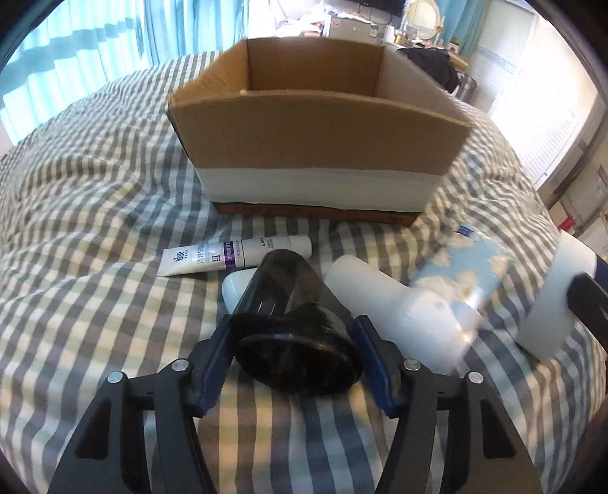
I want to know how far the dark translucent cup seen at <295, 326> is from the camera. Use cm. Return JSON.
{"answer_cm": 9.2}
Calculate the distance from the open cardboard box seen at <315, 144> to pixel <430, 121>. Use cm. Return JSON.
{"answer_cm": 6.6}
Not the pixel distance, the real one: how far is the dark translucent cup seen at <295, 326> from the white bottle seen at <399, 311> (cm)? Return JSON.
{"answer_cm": 5.3}
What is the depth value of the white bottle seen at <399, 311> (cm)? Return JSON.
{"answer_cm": 10.5}
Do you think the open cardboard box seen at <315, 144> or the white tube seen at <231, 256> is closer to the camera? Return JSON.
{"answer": "open cardboard box"}
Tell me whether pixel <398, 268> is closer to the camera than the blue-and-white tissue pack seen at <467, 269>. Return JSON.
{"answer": false}
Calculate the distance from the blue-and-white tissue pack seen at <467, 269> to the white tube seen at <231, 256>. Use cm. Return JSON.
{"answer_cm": 16.4}
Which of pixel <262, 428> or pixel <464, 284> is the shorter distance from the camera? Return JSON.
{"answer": "pixel <262, 428>"}
